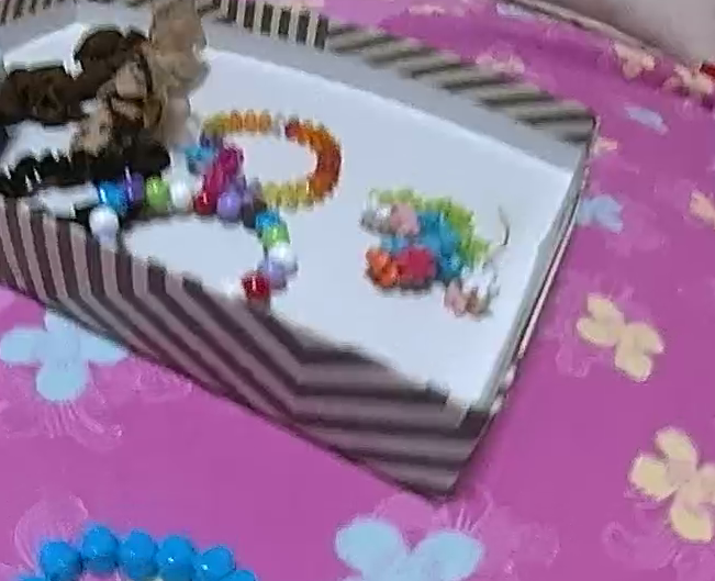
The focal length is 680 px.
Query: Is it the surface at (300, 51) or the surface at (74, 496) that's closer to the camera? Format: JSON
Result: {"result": "surface at (74, 496)"}
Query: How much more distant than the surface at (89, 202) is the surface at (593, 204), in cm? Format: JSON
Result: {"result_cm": 9.5}
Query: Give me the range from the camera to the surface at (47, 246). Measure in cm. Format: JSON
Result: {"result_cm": 17.0}
